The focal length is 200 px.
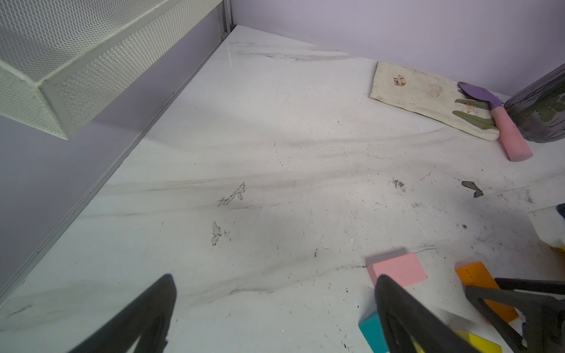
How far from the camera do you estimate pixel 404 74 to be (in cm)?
43.1

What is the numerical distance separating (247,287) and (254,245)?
44mm

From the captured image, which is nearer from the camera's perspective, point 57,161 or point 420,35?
point 57,161

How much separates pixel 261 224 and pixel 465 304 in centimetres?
25.9

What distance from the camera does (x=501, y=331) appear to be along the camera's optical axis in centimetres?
20.0

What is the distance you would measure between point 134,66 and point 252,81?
10.24 inches

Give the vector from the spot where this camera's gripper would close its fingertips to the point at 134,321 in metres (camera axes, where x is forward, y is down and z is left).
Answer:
(-0.026, -0.003, 0.049)

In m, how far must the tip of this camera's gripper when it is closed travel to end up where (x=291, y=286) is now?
0.16

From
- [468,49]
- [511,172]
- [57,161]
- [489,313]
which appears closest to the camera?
[489,313]

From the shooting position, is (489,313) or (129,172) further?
(129,172)

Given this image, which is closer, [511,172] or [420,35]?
[511,172]

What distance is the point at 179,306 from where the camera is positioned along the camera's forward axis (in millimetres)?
217

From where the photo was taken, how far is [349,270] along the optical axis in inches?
9.66

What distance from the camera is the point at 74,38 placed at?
0.710 ft

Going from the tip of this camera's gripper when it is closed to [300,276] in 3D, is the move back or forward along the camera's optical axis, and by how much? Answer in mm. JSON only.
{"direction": "forward", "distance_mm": 145}

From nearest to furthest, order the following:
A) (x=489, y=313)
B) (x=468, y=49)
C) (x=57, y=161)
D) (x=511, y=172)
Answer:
(x=489, y=313) < (x=57, y=161) < (x=511, y=172) < (x=468, y=49)

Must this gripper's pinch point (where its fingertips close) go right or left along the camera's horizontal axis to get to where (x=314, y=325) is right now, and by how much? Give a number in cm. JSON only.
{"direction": "right", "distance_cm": 4.1}

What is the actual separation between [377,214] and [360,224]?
31 mm

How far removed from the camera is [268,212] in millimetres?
275

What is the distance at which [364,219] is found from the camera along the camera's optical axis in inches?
10.96

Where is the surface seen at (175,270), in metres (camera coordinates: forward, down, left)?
(0.234, 0.106, 0.120)

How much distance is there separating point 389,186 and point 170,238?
31.8cm

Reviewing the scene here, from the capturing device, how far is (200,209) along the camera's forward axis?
0.27 metres

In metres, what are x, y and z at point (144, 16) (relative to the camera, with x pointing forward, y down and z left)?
(0.142, -0.105, 0.095)

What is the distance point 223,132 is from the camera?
1.107ft

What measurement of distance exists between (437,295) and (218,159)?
33.3 cm

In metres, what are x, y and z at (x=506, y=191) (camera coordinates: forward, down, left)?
(0.317, 0.027, -0.366)
